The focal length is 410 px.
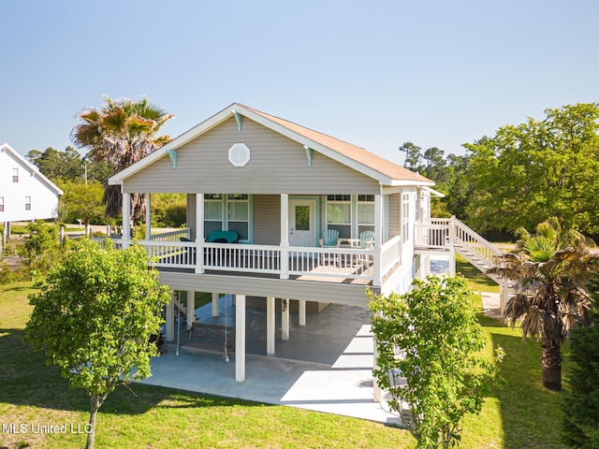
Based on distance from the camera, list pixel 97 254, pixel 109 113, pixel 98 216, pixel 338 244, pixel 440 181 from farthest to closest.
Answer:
pixel 440 181, pixel 98 216, pixel 109 113, pixel 338 244, pixel 97 254

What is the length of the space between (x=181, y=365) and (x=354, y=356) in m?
5.72

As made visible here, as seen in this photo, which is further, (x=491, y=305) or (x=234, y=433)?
(x=491, y=305)

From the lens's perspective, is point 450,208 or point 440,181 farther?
point 440,181

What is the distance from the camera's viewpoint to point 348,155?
1175cm

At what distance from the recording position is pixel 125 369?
7973mm

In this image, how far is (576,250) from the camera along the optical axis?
10.7 meters

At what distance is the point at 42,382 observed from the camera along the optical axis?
1164 cm

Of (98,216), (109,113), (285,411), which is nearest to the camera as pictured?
(285,411)

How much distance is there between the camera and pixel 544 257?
11.1m

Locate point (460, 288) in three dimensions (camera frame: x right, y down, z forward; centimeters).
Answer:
(237, 95, 603)

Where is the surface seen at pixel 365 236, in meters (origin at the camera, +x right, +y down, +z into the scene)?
(2.35, 0.42, 14.55)

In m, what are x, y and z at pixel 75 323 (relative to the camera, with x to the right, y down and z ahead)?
(-4.27, 1.88, 7.78)

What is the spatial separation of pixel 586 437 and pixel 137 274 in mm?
8567

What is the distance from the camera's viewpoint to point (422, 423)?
5477 millimetres

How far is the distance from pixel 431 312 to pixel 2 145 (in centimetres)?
4161

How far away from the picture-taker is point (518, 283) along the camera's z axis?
11734mm

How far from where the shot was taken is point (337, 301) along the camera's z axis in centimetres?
1066

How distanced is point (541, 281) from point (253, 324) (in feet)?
36.1

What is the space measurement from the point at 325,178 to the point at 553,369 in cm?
818

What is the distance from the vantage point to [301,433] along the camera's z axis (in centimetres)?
896

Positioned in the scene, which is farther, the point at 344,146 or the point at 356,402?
the point at 344,146

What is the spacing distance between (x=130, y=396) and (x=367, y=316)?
36.4 feet
